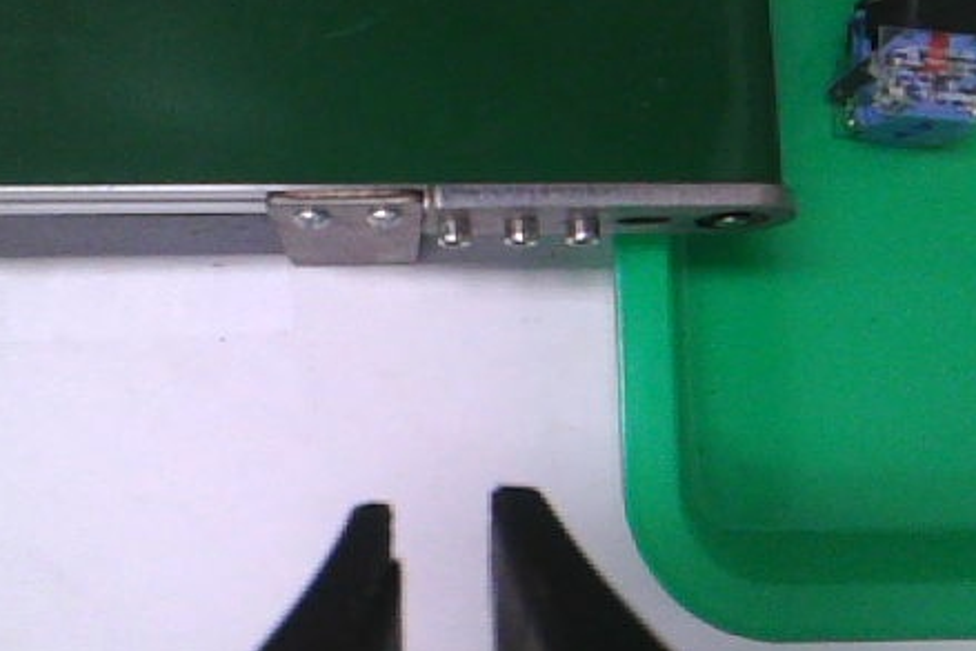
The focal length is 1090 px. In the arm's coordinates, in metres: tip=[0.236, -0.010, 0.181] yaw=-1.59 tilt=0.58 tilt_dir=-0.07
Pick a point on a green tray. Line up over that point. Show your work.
Green tray: at (892, 396)
Going straight down, the gripper lands at: (441, 549)
Error right in the image ≈ 0.122 m
Error up in the image ≈ 0.038 m
Image right, in the arm's axes = (cos(yaw), sin(yaw)) = (cos(-1.59), sin(-1.59)) = (-0.019, -1.000)
Image up, in the arm's axes = (-sin(yaw), cos(yaw)) = (1.000, -0.019)
Move = error right × image right + error up × image up = 0.122 × (-0.019, -1.000) + 0.038 × (1.000, -0.019) = (0.036, -0.123) m
Goal = tip + move = (0.236, -0.010) + (0.036, -0.123) = (0.272, -0.133) m
Length of the move = √(0.036² + (-0.123)²) = 0.128 m
Lined up to begin with (within 0.02 m)? 0.128 ≥ 0.02, so no
